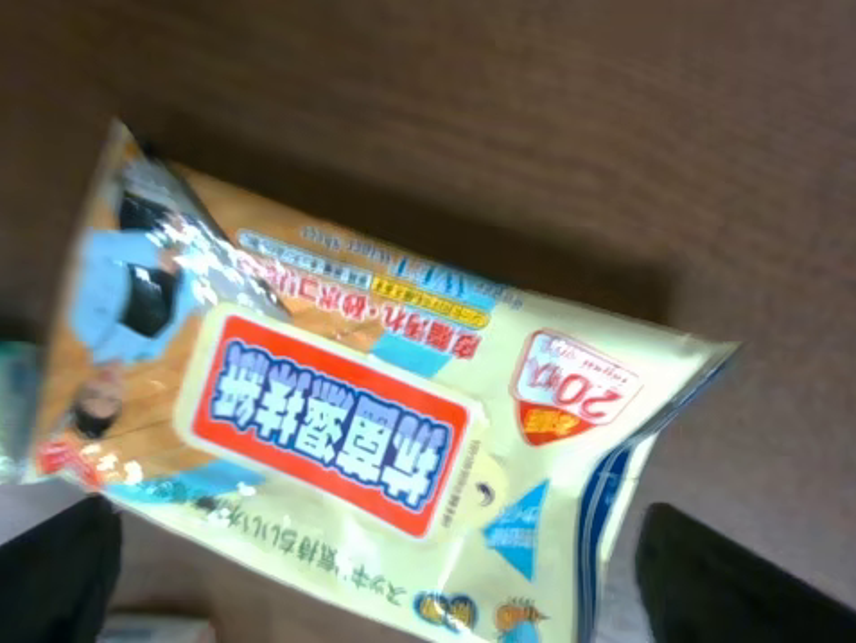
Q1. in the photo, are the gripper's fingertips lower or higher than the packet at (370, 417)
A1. lower

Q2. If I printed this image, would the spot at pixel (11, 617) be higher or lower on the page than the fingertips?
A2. lower

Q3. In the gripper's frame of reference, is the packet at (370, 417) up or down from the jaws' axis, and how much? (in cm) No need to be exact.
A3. down: 3 centimetres

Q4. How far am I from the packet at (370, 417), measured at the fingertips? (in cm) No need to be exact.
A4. 9 centimetres

